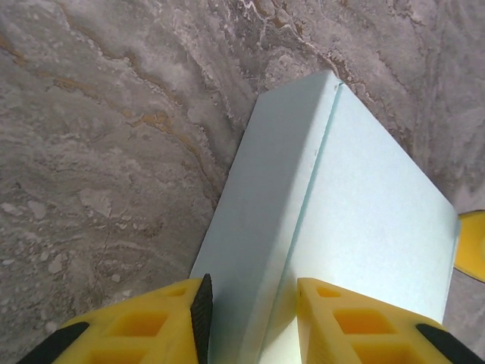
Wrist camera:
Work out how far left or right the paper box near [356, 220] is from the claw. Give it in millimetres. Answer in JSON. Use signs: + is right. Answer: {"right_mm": 40}
